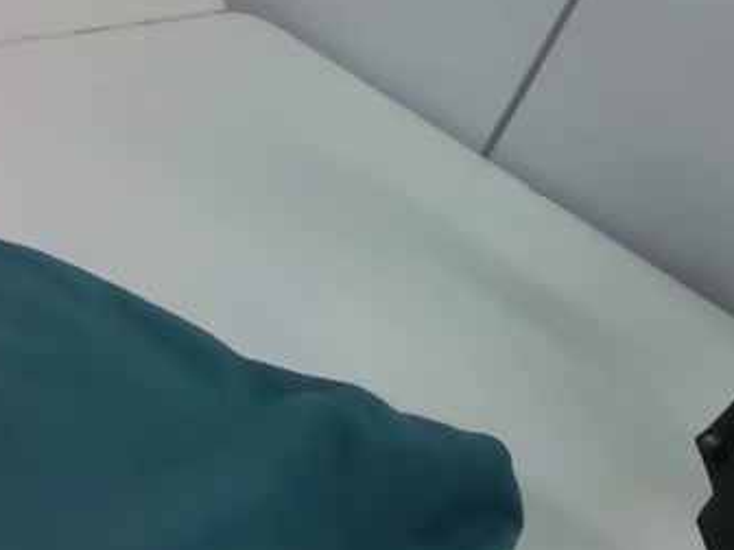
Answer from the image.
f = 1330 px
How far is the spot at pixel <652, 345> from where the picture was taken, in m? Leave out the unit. 0.682
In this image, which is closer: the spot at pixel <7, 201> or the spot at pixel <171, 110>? spot at pixel <7, 201>
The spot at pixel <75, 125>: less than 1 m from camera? Yep
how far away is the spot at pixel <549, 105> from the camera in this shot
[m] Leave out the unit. 0.804
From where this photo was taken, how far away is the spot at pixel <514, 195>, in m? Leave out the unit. 0.785
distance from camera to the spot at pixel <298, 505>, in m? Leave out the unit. 0.341
